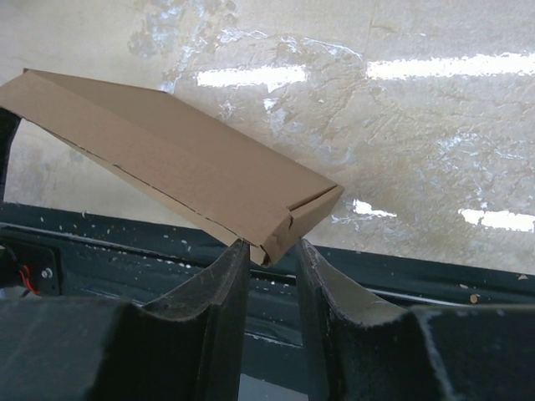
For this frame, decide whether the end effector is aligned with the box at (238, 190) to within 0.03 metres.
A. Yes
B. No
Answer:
A
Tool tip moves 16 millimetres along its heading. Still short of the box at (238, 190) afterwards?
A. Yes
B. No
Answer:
A
